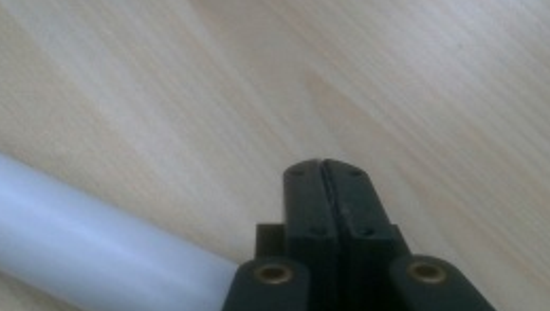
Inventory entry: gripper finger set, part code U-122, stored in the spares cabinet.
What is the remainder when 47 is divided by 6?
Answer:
The remainder is 5.
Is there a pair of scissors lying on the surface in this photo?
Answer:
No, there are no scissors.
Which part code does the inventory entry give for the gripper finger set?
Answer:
The part code for the gripper finger set is U-122.
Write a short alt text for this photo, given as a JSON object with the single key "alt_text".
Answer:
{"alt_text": "A black gripper with closed fingers beside a smooth white cylindrical object on a light wood-grain surface"}
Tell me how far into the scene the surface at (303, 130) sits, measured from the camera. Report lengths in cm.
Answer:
Approx. 15.9cm
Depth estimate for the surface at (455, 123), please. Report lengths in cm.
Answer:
Approx. 17.6cm
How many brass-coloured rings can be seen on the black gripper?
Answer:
Two brass-coloured rings can be seen on the gripper.
